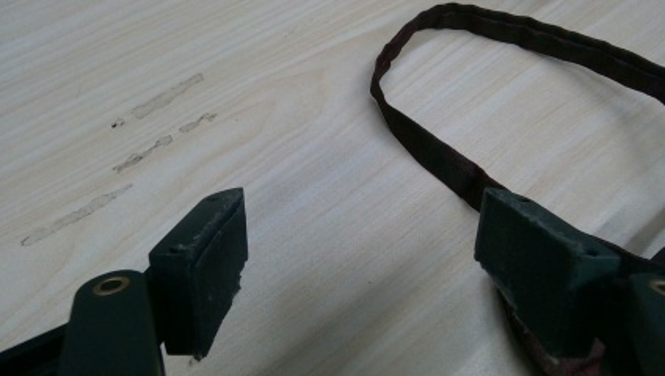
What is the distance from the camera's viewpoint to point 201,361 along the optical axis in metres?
0.121

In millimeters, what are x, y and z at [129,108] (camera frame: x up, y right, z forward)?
(40, -101, 168)

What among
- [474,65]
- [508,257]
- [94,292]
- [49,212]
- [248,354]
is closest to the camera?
[94,292]

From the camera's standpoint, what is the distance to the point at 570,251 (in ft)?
0.221

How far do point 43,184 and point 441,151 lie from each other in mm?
178

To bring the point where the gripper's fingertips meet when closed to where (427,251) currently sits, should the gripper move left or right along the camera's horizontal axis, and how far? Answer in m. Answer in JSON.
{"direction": "right", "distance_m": 0.028}

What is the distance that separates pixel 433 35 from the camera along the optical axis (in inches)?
7.23

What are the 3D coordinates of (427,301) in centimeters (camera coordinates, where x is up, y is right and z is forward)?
(-4.3, 3.6, 12.8)

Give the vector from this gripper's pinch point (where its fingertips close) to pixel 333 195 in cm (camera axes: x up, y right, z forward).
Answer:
(0.5, -0.9, 3.3)

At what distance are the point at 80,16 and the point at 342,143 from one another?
0.576 ft

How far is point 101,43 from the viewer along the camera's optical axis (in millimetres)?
188

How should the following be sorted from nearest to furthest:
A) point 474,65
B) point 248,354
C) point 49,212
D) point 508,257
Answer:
point 508,257, point 248,354, point 49,212, point 474,65

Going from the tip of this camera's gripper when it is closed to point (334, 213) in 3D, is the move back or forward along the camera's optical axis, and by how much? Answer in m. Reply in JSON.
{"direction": "forward", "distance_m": 0.029}

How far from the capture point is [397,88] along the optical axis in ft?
0.555

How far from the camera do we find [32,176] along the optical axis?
15.4 cm

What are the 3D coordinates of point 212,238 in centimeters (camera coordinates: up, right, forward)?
(-1.1, -2.6, 7.4)

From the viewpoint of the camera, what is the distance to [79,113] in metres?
0.168

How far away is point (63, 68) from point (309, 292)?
17.8 centimetres

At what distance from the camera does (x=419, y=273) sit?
13.2 cm

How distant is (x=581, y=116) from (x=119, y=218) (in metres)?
0.214

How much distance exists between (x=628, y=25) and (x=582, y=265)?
0.192 m

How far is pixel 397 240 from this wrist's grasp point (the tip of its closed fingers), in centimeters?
3.2

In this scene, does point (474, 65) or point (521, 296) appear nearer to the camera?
point (521, 296)

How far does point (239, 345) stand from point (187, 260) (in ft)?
0.239

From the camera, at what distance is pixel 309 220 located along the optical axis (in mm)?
142

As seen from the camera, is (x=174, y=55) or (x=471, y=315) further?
(x=174, y=55)

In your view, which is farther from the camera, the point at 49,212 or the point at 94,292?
the point at 49,212
